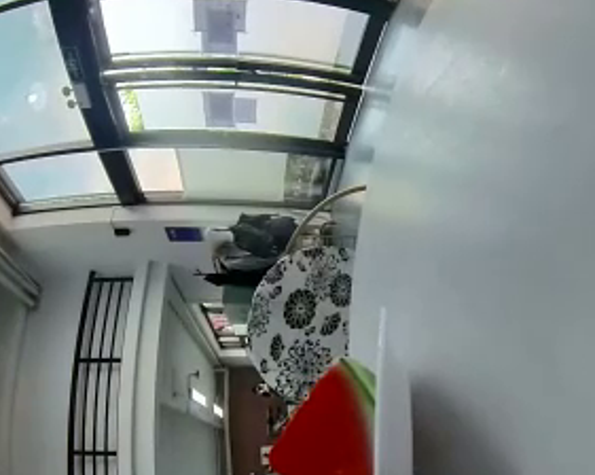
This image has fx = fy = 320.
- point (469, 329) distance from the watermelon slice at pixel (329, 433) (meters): 0.08
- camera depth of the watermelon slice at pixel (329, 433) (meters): 0.12
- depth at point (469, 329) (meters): 0.12
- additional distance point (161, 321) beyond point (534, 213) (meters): 4.18
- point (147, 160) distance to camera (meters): 3.75
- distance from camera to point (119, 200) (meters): 4.08
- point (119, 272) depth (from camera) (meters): 4.70
